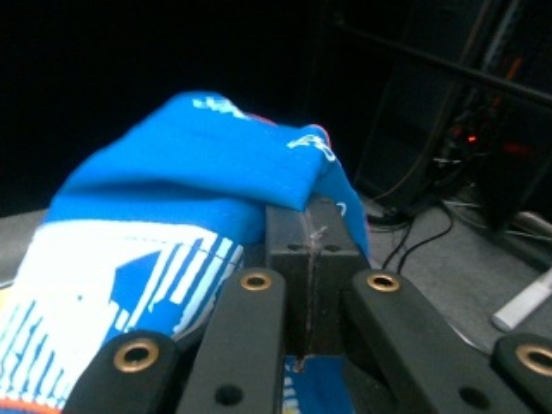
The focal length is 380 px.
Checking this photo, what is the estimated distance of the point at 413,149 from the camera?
56.89 inches

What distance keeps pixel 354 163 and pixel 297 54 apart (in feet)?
1.589

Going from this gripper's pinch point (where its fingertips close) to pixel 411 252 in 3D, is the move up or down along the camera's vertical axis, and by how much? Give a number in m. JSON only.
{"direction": "down", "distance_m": 0.186}

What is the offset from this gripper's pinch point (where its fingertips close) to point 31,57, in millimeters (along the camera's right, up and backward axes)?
(-665, 411, -867)

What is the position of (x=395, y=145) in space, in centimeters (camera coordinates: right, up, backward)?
(46.6, 23.9, -148.1)

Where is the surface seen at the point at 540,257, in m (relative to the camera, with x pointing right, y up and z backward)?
(1.143, -0.220, -1.662)

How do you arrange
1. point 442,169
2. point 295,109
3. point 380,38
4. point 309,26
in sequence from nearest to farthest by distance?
point 380,38
point 309,26
point 295,109
point 442,169

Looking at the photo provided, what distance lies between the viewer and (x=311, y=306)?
8.2 cm

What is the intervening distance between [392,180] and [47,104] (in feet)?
4.145

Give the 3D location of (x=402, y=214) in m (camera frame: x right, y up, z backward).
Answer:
(0.587, -0.036, -1.768)

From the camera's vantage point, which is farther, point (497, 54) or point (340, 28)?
point (497, 54)

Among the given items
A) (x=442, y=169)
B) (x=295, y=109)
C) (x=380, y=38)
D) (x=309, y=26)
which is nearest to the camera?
(x=380, y=38)

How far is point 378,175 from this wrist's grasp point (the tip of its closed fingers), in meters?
1.541

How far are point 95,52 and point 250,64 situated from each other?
0.530m

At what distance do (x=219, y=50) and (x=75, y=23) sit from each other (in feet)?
1.477

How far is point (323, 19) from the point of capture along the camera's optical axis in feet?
4.212

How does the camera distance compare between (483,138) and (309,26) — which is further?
(483,138)

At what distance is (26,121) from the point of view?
1074mm

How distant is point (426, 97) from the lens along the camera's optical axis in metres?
1.320

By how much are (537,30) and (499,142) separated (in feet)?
1.546

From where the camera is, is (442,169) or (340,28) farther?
(442,169)

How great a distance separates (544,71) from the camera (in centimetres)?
153.2

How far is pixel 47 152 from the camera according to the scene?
3.829 ft

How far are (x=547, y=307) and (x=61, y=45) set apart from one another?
6.198 feet

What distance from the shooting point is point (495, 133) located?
176.5 centimetres

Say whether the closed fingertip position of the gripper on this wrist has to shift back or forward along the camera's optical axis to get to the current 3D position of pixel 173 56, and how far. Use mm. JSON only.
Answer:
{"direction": "forward", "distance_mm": 1075}

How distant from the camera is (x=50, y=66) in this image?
1017 mm
